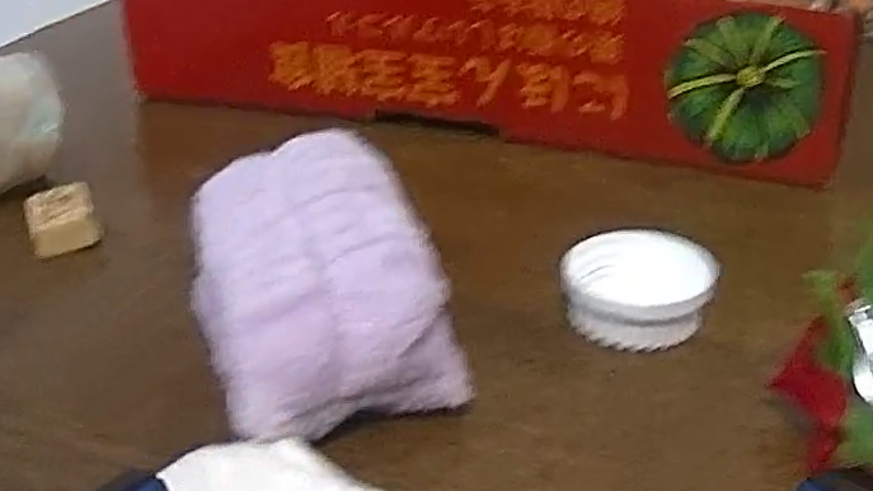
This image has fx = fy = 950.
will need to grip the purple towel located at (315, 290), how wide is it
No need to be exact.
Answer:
About 60 millimeters.
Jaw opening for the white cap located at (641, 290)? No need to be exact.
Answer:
Roughly 40 millimeters.
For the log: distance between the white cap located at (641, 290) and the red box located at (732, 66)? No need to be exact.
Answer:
My estimate is 121 millimeters.
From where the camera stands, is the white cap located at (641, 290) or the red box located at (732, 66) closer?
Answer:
That's the white cap.
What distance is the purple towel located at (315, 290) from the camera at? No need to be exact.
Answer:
Somewhere near 212 millimeters.
